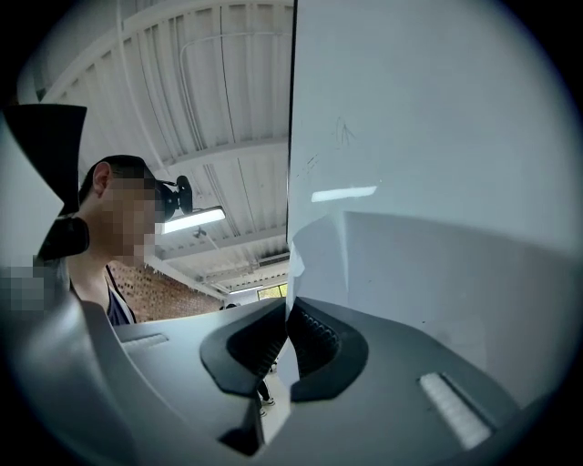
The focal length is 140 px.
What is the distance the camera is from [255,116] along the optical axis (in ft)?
3.957

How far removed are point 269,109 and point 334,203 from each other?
1.581 m

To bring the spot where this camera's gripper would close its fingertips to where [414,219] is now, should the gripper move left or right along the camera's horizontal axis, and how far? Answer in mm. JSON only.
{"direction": "right", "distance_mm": 137}

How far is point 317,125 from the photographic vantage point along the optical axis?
0.246m

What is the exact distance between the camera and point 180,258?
246.6cm

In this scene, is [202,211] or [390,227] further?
[202,211]

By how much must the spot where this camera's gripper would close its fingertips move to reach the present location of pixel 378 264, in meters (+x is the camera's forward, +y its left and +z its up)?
(0.078, -0.136, 0.003)

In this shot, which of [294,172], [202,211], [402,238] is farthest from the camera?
[202,211]

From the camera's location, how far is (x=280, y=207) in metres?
2.554

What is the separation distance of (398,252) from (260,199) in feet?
7.463

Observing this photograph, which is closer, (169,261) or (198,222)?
(198,222)

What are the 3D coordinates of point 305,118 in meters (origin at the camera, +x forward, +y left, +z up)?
(0.283, -0.032, 0.276)

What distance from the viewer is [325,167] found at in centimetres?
26.8

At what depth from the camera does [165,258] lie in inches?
93.84

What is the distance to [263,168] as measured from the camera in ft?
5.899

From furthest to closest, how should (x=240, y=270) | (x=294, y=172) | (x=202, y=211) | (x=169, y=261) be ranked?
1. (x=240, y=270)
2. (x=169, y=261)
3. (x=202, y=211)
4. (x=294, y=172)

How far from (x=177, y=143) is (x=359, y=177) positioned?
73.83 inches

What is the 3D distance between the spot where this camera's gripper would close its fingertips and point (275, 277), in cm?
551.3

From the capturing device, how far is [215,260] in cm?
331.3

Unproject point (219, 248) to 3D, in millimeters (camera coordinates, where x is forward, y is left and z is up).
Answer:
(2679, 1518, -358)

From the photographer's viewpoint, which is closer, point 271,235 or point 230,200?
point 230,200

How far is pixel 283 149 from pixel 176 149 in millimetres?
1264

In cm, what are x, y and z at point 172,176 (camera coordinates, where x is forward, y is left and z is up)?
(126.0, 141.8, 65.0)

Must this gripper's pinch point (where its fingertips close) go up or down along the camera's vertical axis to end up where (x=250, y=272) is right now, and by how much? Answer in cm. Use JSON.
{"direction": "down", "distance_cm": 121.9}

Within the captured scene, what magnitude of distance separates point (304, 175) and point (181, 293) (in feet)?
13.239

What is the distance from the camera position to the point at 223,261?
3487 millimetres

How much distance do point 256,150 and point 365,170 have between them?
1566 millimetres
